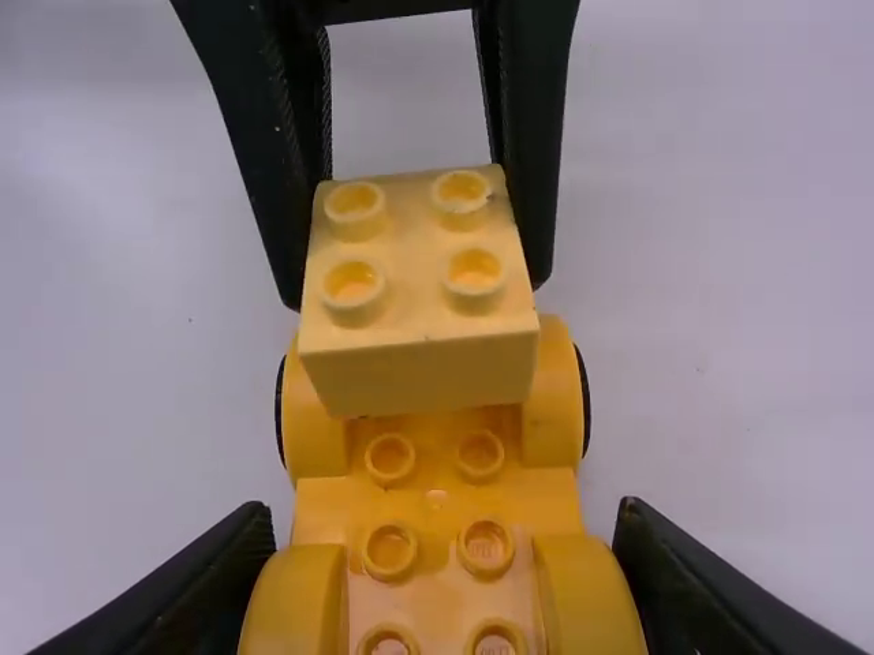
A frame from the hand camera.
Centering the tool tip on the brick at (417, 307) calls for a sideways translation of 0.4 cm to the left.
